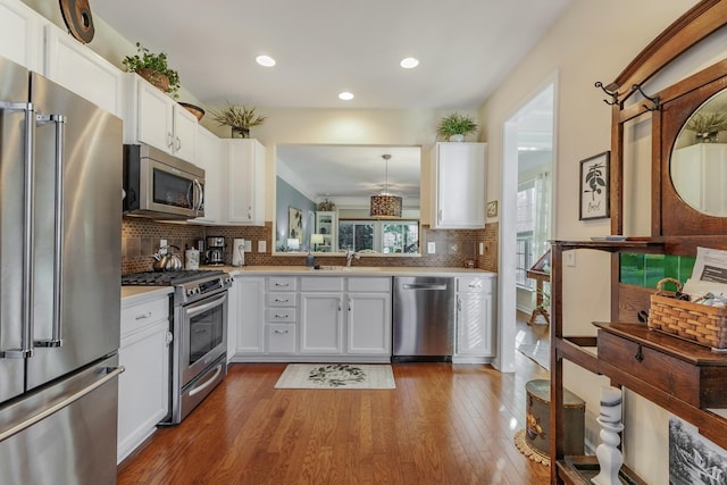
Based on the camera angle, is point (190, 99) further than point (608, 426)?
Yes

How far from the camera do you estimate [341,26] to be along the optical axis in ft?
7.94

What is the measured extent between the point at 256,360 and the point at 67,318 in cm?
234

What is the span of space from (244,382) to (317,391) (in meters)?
0.68

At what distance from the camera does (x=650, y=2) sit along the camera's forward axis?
1567mm

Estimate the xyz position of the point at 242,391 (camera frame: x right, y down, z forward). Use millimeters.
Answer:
(-979, 1204, 2820)

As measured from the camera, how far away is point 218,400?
2.66 meters

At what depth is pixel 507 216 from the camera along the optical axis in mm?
3289

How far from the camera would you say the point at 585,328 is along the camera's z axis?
6.61ft

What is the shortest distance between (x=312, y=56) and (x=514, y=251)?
2490mm

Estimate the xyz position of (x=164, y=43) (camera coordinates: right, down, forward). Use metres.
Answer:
(-1.52, -1.52, 2.67)

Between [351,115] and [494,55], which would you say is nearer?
[494,55]

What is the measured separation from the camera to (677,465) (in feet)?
4.50

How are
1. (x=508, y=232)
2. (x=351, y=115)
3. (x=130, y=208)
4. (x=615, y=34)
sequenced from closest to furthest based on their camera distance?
(x=615, y=34) < (x=130, y=208) < (x=508, y=232) < (x=351, y=115)

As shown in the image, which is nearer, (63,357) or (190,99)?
(63,357)

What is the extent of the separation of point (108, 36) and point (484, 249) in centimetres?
372

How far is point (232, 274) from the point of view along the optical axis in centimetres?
331

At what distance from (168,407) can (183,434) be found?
21 cm

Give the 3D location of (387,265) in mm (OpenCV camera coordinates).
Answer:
(286, 267, 4090)

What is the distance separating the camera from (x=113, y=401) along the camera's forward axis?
154cm

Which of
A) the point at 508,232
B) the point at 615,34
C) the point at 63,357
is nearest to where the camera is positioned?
the point at 63,357

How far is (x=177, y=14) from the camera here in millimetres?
2311

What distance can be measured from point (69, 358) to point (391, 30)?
2.59 metres
